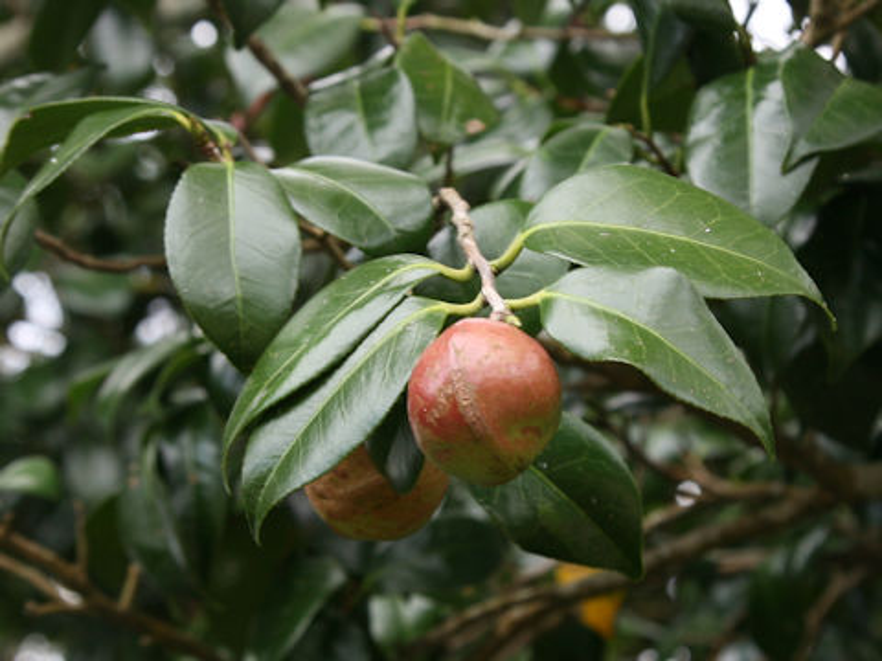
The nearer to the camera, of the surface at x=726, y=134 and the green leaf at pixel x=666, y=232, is the green leaf at pixel x=666, y=232.
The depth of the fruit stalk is 33.6 centimetres.
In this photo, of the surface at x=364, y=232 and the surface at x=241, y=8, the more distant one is the surface at x=241, y=8.
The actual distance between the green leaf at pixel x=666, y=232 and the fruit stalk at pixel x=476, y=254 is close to 4.4 centimetres.
